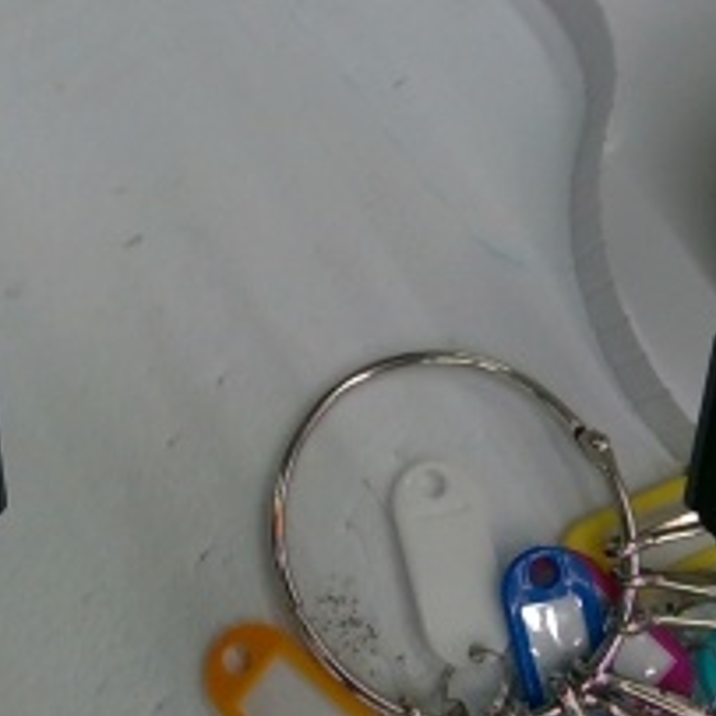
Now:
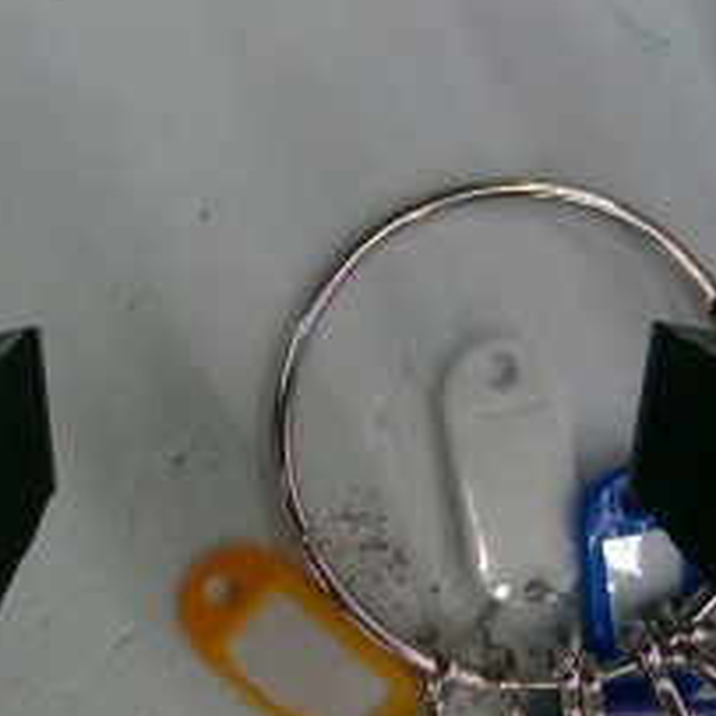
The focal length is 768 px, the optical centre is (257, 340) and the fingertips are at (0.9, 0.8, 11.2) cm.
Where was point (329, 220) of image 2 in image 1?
[305, 382]
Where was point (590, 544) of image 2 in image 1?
[512, 611]
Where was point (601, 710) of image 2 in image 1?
out of view
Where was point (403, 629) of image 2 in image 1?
[378, 690]
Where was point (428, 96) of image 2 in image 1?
[367, 301]
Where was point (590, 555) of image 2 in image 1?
[514, 620]
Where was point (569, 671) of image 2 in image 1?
out of view
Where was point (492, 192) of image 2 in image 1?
[416, 359]
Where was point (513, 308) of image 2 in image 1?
[438, 440]
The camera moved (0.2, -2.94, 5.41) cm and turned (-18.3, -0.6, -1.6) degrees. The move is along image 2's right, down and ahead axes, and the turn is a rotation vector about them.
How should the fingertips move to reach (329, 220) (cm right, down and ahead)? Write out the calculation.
Same point in image 1: (305, 382)
Lens distortion: small
With the camera's turn undone = (305, 382) rotated by (18.3, 0.6, 1.6) degrees = (317, 133)
Disparity in y = 133 − 220 = -87 px
Pixels from centre = 133 − 340 = -207 px
Depth = (focal length × move down − pixels from centre × move ahead) ÷ disparity = (768 × (-2.94) − (-207) × 5.41) ÷ (-87) = (-2257.92 − (-1119.87)) ÷ (-87) = -1138.05 ÷ (-87) = 13.1 cm
Right of the camera = (x − centre x) × depth ÷ focal length = (329 − 257) × 13.1 ÷ 768 = 1.2 cm
Down from the camera = (y − centre y) × depth ÷ focal length = (220 − 340) × 13.1 ÷ 768 = -2.0 cm
Offset = (right, down, depth) − fingertips = (1.2, -2.0, 13.1) − (0.9, 0.8, 11.2) = (0.3, -2.8, 1.9) cm
Between the fingers? no
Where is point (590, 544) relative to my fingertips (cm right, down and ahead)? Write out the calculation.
Same point in image 1: (512, 611)
Lens distortion: small
With the camera's turn undone = (512, 611) rotated by (18.3, 0.6, 1.6) degrees = (502, 362)
Disparity in y = 362 − 544 = -182 px
Pixels from centre = 362 − 340 = 22 px
Depth = (focal length × move down − pixels from centre × move ahead) ÷ disparity = (768 × (-2.94) − 22 × 5.41) ÷ (-182) = (-2257.92 − 119.02) ÷ (-182) = -2376.94 ÷ (-182) = 13.1 cm
Right of the camera = (x − centre x) × depth ÷ focal length = (590 − 257) × 13.1 ÷ 768 = 5.7 cm
Down from the camera = (y − centre y) × depth ÷ focal length = (544 − 340) × 13.1 ÷ 768 = 3.5 cm
Offset = (right, down, depth) − fingertips = (5.7, 3.5, 13.1) − (0.9, 0.8, 11.2) = (4.8, 2.7, 1.9) cm
Between the fingers? no
